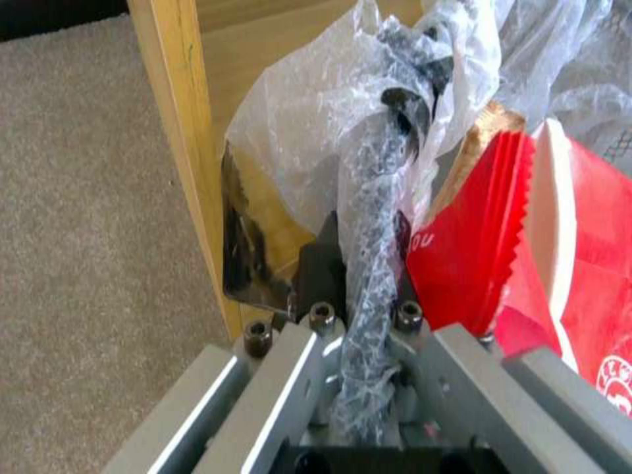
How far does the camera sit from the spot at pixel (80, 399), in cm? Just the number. 31.7
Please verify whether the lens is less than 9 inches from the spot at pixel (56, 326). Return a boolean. false
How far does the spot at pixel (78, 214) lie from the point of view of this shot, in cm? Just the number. 39.3
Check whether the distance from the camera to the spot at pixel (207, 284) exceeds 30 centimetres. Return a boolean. true
